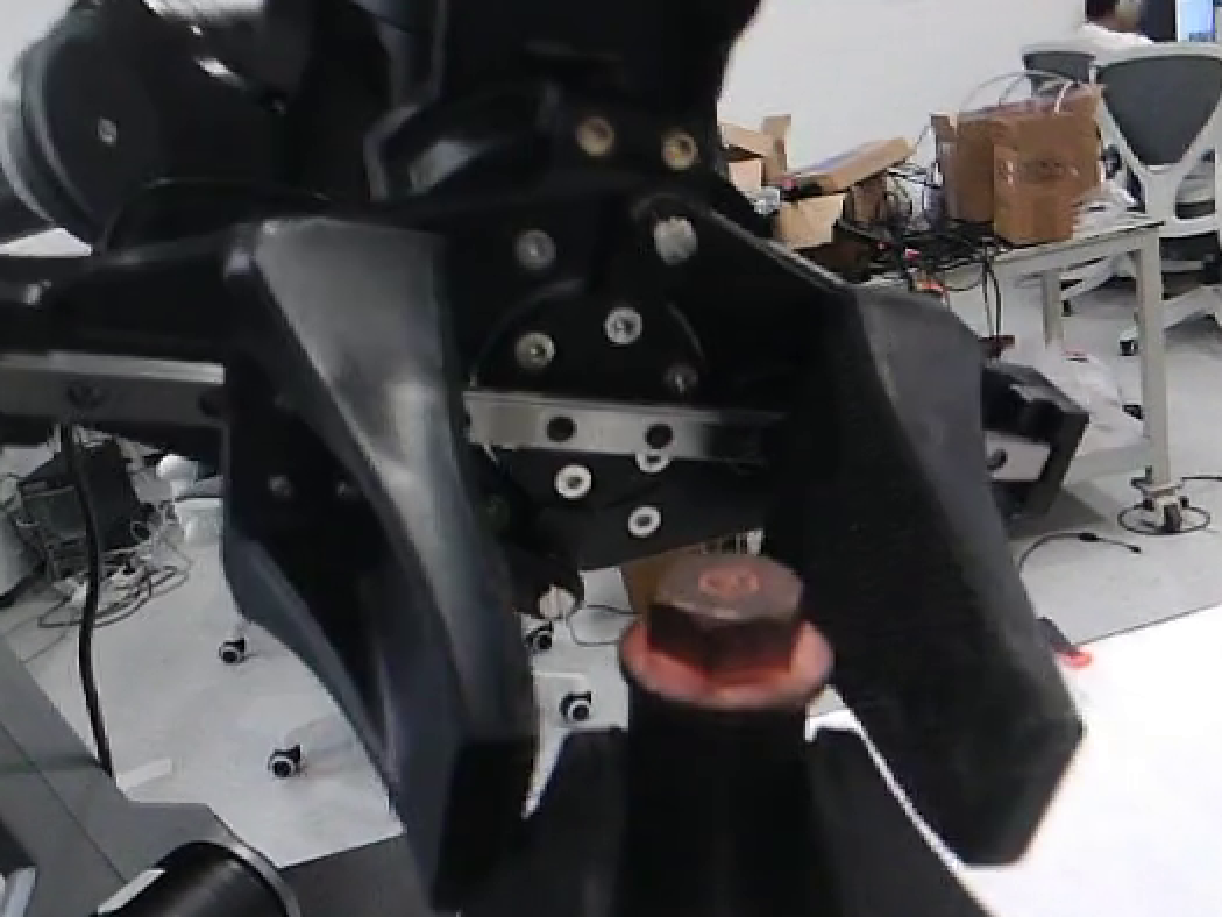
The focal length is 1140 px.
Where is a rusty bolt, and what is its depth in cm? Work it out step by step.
Position in the image: (727, 610)
Endpoints: (650, 615), (801, 615)
Apparent span = 801 - 650 = 151 px
Physical span: about 1.3 cm
Distance from the camera = focal length * physical span / apparent span = 1140 * 1.3 / 151 = 9.8 cm
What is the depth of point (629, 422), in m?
0.154
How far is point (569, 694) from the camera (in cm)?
224.9
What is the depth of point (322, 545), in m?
0.137
